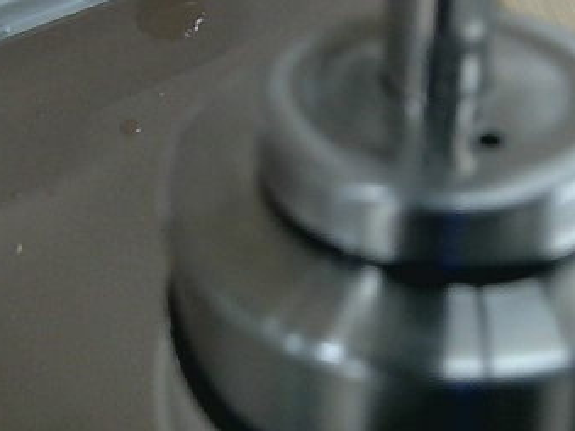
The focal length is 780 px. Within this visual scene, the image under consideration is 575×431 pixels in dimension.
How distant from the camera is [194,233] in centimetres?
19.3

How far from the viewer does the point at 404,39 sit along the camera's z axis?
0.160m

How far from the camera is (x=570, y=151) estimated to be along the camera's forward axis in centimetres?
17.9

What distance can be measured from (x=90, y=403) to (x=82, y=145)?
7.9cm

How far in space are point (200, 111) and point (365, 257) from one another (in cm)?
11.1

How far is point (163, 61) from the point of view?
26.2cm

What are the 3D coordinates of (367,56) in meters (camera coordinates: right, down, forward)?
(0.019, -0.039, 0.189)

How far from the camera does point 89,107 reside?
25.3 cm

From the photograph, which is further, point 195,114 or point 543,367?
point 195,114

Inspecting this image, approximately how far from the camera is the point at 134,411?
24.9cm

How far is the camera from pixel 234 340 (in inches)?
6.89

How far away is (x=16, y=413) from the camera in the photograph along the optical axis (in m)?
0.238

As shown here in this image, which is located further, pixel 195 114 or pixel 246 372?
pixel 195 114

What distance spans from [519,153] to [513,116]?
1.2 centimetres

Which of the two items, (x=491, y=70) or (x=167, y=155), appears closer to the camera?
(x=491, y=70)

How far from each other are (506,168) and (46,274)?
14.5cm

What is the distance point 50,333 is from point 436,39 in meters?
0.151

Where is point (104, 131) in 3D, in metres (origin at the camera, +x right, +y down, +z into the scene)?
(-0.058, -0.027, 0.254)

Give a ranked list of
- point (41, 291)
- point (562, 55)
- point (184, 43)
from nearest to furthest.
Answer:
point (562, 55) < point (41, 291) < point (184, 43)

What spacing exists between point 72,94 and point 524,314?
157 mm

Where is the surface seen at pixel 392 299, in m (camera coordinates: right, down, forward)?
(0.022, 0.018, 0.166)

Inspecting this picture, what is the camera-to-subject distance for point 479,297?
0.548 ft

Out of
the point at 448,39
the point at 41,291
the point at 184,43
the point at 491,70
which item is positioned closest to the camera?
the point at 448,39
